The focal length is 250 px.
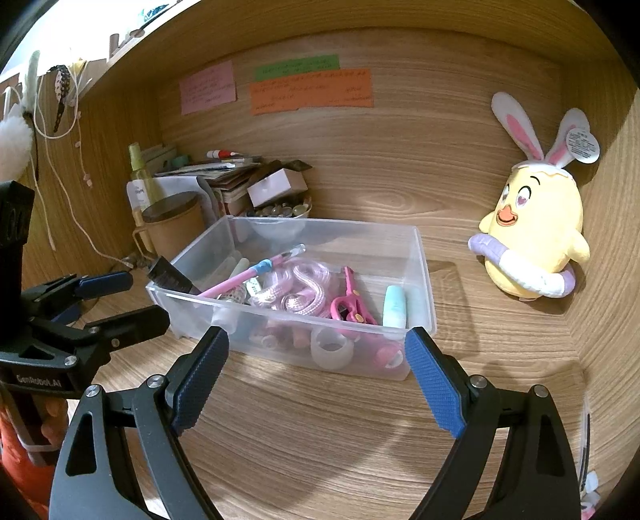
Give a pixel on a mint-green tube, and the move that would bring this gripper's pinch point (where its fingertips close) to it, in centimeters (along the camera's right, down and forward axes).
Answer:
(394,306), offset (8.3, 0.7, 12.3)

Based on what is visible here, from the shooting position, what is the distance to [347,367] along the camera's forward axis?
0.648 feet

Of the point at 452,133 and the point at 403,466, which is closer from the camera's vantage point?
the point at 403,466

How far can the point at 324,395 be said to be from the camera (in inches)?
7.56

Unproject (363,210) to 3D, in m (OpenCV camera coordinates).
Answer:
(0.080, -0.093, 0.405)

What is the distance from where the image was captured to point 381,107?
300 millimetres

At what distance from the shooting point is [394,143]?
0.326m

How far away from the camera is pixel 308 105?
332 millimetres

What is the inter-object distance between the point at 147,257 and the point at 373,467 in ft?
1.336

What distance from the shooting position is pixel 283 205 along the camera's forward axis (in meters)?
0.381

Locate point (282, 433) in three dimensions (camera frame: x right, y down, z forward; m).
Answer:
(-0.026, 0.133, 0.163)

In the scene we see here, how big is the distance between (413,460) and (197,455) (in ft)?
0.563

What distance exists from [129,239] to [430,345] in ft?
1.852

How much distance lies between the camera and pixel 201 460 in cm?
13.7

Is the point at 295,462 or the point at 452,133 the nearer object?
the point at 295,462

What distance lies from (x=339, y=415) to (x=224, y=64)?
54.3cm

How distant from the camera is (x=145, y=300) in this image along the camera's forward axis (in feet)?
1.004

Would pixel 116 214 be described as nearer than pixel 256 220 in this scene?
No
